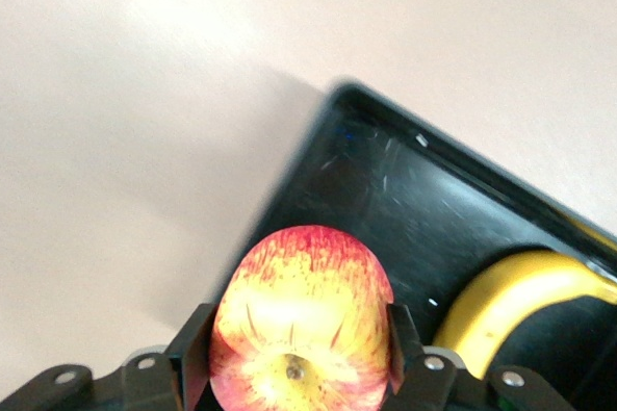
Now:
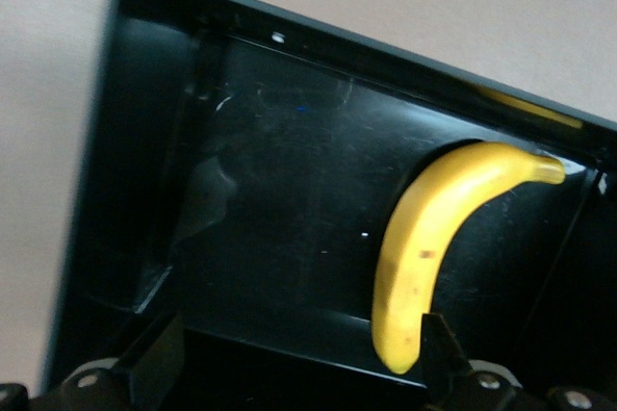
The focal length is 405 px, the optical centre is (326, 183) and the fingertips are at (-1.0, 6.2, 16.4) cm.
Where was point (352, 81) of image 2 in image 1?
[455, 176]
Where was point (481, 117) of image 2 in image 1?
[555, 229]
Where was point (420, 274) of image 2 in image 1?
[480, 350]
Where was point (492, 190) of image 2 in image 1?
[557, 296]
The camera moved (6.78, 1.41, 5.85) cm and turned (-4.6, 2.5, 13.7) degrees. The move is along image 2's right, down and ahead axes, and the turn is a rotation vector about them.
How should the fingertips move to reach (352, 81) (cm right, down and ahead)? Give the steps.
In image 1: (455, 176)
Lens distortion: small
Without the rotation = (455, 176) rotated by (4.6, -2.5, -13.7) degrees = (428, 116)
Disparity in x = 428 - 352 = 76 px
Pixels from centre = 428 - 326 = 102 px
Depth = (focal length × move right - pixels from centre × move ahead) / disparity = (405 × 6.78 - 102 × 5.85) / 76 = (2745.9 - 596.7) / 76 = 2149.2 / 76 = 28.3 cm
Right of the camera = (x - centre x) × depth / focal length = (352 - 326) × 28.3 / 405 = 1.8 cm
Down from the camera = (y - centre y) × depth / focal length = (81 - 183) × 28.3 / 405 = -7.1 cm
From the fingertips = (right, down, depth) - fingertips = (1.8, -7.1, 28.3) - (-1.0, 6.2, 16.4) = (2.8, -13.3, 11.9) cm
Between the fingers? no
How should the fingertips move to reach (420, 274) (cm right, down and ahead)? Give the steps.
In image 1: (480, 350)
Lens distortion: small
Without the rotation = (480, 350) rotated by (4.6, -2.5, -13.7) degrees = (486, 274)
Disparity in x = 486 - 420 = 66 px
Pixels from centre = 486 - 326 = 160 px
Depth = (focal length × move right - pixels from centre × move ahead) / disparity = (405 × 6.78 - 160 × 5.85) / 66 = (2745.9 - 936) / 66 = 1809.9 / 66 = 27.4 cm
Right of the camera = (x - centre x) × depth / focal length = (420 - 326) × 27.4 / 405 = 6.4 cm
Down from the camera = (y - centre y) × depth / focal length = (274 - 183) × 27.4 / 405 = 6.2 cm
From the fingertips = (right, down, depth) - fingertips = (6.4, 6.2, 27.4) - (-1.0, 6.2, 16.4) = (7.4, 0.0, 11.0) cm
Between the fingers? no
